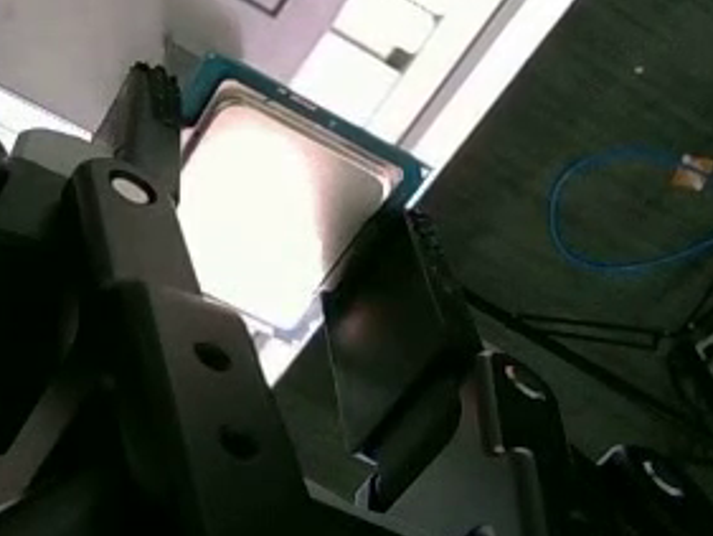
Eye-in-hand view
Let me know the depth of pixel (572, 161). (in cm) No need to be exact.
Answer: 138 centimeters
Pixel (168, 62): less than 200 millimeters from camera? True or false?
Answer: False
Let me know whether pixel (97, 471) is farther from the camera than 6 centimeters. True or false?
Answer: True
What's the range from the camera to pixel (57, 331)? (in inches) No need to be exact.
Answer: 4 inches
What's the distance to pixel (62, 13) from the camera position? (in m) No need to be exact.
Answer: 0.34 meters
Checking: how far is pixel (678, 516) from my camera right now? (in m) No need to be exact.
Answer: 0.12 meters
